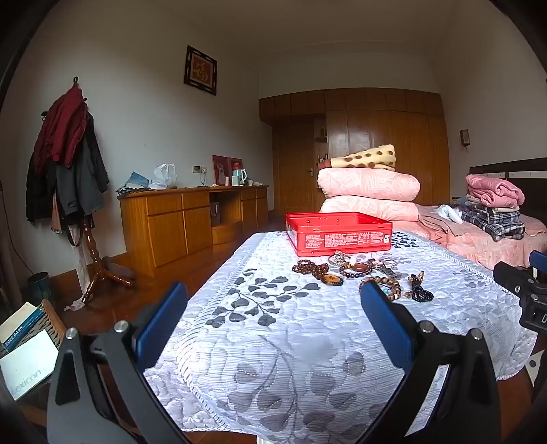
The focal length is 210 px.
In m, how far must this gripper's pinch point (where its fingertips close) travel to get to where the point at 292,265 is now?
0.29

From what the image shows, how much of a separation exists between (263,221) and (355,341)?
3094 millimetres

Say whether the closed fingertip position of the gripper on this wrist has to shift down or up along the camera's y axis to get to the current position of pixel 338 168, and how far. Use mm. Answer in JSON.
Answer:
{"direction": "up", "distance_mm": 394}

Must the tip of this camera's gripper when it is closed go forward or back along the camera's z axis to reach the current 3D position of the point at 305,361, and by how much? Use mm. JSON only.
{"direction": "forward", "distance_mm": 33}

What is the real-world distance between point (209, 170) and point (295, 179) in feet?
7.11

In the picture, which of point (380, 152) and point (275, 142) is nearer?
point (380, 152)

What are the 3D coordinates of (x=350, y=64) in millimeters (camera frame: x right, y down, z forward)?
(1489, -3184, 3071)

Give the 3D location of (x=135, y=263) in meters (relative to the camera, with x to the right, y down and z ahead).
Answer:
(-1.266, 0.357, 1.577)

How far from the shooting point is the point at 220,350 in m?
0.18

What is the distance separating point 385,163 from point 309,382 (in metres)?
1.35

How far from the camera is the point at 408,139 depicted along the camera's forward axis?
297.9 centimetres

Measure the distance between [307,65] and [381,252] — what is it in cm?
448.2

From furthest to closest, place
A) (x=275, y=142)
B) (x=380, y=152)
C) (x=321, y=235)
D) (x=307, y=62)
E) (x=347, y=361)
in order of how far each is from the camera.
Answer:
(x=275, y=142) > (x=307, y=62) > (x=380, y=152) > (x=321, y=235) > (x=347, y=361)

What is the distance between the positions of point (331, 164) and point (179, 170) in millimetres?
1762

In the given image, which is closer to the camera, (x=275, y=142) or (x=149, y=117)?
(x=149, y=117)

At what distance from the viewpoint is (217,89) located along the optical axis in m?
2.68

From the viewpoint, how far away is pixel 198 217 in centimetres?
192.9

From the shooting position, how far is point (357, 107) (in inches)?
126.89

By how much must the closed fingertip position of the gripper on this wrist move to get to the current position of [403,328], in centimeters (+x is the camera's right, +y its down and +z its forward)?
(5.0, 0.6, -6.8)

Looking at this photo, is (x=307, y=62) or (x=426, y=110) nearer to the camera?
(x=426, y=110)

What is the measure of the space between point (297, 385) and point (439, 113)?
447.1cm

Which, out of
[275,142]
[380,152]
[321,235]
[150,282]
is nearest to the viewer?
[321,235]

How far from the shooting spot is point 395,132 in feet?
10.00

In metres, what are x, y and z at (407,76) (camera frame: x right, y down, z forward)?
(2.542, -2.852, 2.687)

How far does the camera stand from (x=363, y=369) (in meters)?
0.14

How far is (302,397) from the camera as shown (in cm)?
13.3

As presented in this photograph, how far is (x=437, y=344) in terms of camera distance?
0.160 ft
